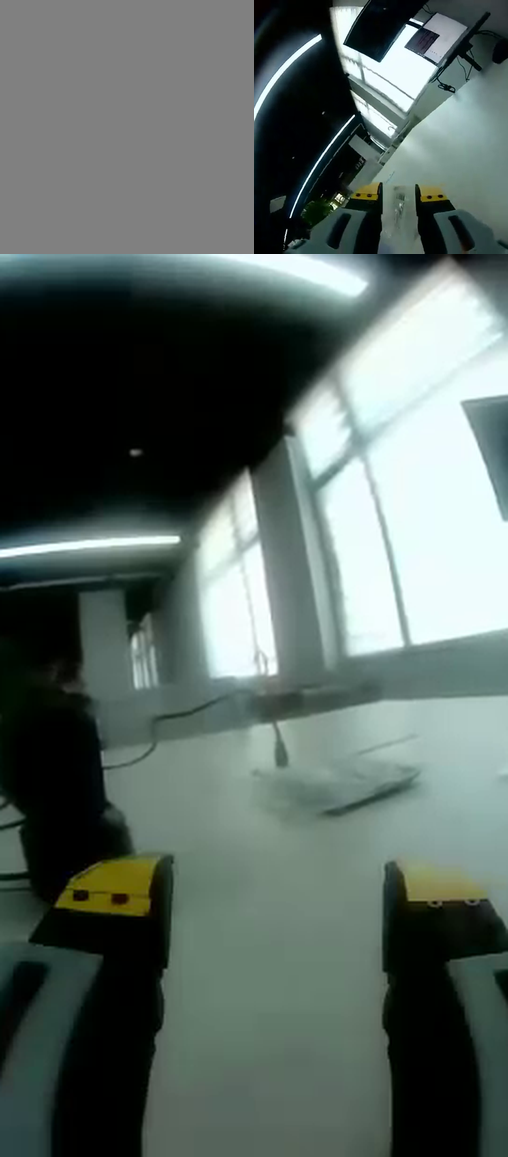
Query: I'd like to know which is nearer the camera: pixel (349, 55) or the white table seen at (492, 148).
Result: white table seen at (492, 148)
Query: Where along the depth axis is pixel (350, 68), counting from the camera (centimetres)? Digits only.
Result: 218.6
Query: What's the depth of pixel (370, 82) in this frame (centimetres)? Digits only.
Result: 214.2
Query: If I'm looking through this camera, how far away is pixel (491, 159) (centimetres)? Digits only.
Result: 7.7
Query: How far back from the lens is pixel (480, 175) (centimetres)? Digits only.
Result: 8.0
